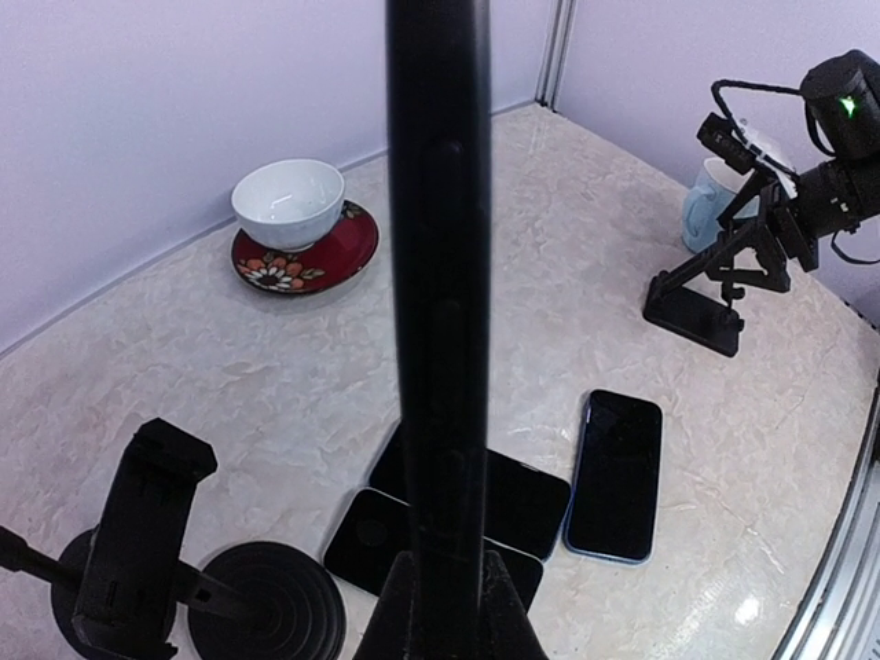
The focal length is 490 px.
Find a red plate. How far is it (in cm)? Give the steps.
Location: (316, 268)
Endpoints: (237, 272), (379, 234)
Apparent size = sqrt((379 - 237)**2 + (272 - 234)**2) = 147 px
True size ~ 15.4 cm
Distance from the camera = focal length * true size / apparent size = 490 * 15.4 / 147 = 51.3 cm
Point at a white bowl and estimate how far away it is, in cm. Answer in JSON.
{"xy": [289, 200], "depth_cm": 50.4}
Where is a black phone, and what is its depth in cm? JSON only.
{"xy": [612, 514], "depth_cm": 34.0}
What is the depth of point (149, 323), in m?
0.436
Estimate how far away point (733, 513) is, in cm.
34.5
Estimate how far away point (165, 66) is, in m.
0.388
